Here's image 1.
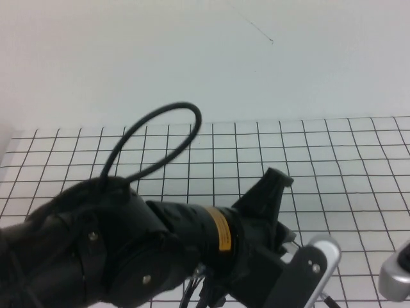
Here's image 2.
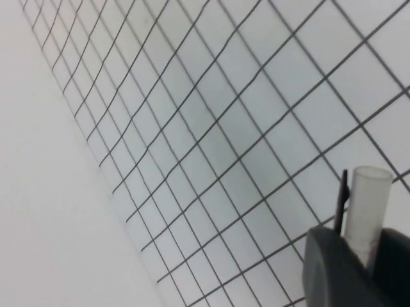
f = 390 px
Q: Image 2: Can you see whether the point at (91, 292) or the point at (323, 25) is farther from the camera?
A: point at (91, 292)
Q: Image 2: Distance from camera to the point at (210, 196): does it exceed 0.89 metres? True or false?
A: false
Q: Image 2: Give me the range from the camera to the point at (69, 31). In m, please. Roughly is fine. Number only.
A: 0.62
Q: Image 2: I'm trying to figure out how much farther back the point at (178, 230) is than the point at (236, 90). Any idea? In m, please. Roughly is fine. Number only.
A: 0.11
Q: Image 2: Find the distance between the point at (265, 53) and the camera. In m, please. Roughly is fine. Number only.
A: 0.40
